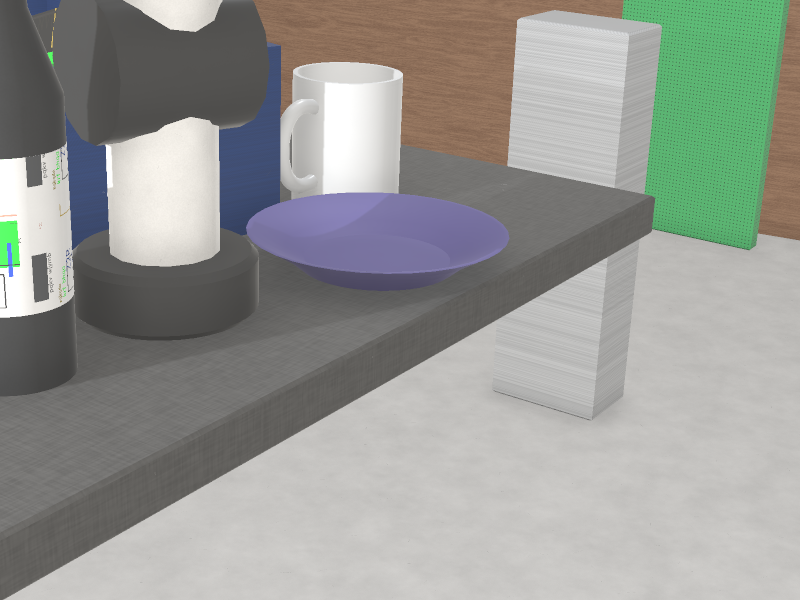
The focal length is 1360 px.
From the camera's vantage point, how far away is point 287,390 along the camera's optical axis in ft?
2.18

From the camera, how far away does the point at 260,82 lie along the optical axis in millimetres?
704

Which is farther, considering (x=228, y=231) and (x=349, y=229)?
(x=349, y=229)

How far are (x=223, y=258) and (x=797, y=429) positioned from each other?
1.78 metres

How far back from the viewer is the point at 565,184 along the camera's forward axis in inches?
40.25

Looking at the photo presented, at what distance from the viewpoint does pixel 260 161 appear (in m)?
0.87

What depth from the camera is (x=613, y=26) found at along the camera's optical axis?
2.13 metres

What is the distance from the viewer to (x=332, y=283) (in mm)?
797

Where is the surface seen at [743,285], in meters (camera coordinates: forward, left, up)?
(2.990, -0.755, 0.032)

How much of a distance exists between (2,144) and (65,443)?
135 millimetres

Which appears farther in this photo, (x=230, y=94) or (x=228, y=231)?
(x=228, y=231)

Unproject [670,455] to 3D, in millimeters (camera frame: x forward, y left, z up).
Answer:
(2208, -439, -252)

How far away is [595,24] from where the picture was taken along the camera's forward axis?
2.15 metres

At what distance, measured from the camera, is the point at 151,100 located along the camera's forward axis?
2.195 ft

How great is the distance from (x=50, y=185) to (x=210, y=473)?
151 millimetres

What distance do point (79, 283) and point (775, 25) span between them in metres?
2.60

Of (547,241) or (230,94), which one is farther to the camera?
(547,241)

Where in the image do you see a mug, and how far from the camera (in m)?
[342, 129], 0.902 m
